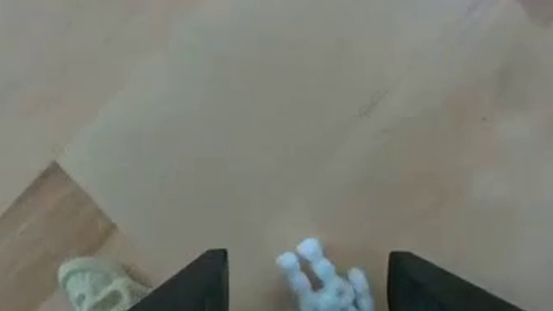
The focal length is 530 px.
1. From the camera, how far is pixel (522, 270)? Use meters. A rough figure will do. Reply in plain English.
Roughly 0.11 metres from the viewpoint.
2. Range to pixel (144, 0)? Use meters. A rough figure will do. Reply in plain English.
It's about 0.12 metres away.
3. Pixel (165, 193) to pixel (522, 270), how far? Use meters. A rough figure will do. Reply in plain English.
I'd say 0.08 metres.
4. Give the depth of pixel (46, 303) relative to the camera. Use meters. A rough figure will do. Reply in plain English.
Somewhere near 0.12 metres.
5. Can you estimate how far pixel (316, 13) is from pixel (46, 303)? Use meters. A rough figure will do. Reply in plain English.
I'd say 0.09 metres.
